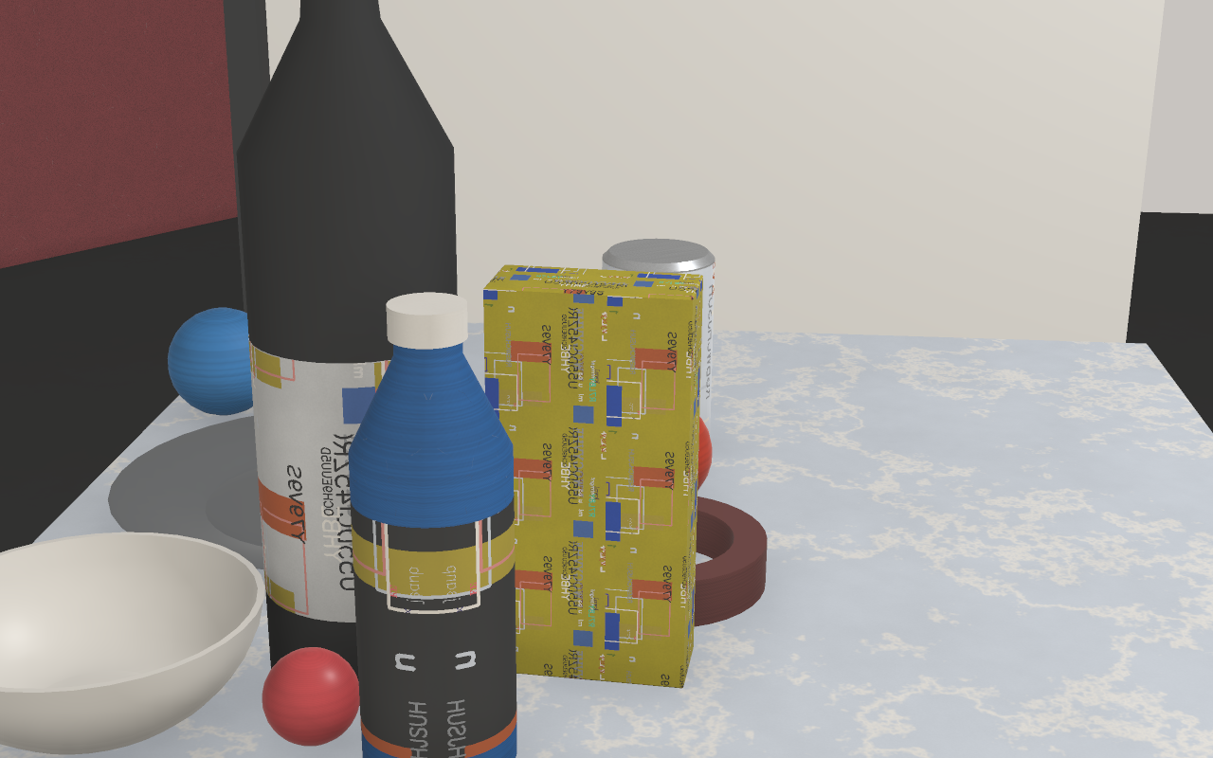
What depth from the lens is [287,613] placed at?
2.318ft

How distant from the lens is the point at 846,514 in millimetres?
907

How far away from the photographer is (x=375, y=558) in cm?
61.9

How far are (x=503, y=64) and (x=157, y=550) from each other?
639 mm

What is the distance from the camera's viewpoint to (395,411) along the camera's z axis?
60.7 centimetres

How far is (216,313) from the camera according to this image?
1.03m

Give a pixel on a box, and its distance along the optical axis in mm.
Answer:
[600, 465], 697 mm

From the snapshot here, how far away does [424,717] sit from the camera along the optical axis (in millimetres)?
634

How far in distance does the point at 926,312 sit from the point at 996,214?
9.5 cm

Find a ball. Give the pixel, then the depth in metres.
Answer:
(311, 696), 0.658 metres

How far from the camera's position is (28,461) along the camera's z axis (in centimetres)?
318.4

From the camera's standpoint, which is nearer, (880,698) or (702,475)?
(880,698)

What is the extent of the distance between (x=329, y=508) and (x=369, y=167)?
14.3cm

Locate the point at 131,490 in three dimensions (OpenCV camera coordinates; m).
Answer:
(-0.257, 0.060, 0.894)

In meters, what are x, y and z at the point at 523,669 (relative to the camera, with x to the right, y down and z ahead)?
(-0.037, 0.129, 0.734)

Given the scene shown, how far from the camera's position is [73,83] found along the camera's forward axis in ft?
15.01

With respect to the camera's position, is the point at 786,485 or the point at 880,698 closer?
the point at 880,698

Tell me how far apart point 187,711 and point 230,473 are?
0.30 meters

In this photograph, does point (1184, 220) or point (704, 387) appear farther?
point (1184, 220)
